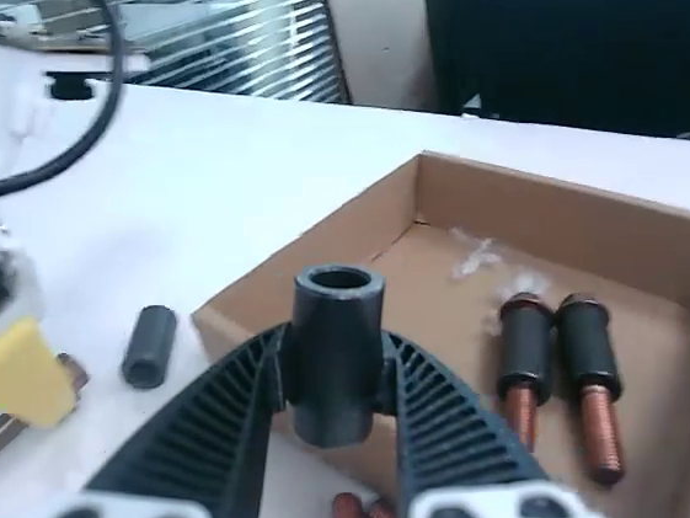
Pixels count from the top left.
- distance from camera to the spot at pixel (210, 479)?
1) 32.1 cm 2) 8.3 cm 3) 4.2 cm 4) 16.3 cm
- 2
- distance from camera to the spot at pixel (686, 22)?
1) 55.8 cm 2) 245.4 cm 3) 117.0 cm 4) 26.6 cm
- 1
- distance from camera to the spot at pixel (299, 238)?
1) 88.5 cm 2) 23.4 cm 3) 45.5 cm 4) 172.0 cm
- 2
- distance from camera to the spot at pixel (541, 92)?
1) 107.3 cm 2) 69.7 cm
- 2
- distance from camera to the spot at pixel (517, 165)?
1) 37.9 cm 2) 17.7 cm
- 1
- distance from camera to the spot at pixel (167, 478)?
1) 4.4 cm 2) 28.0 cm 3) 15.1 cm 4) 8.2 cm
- 4
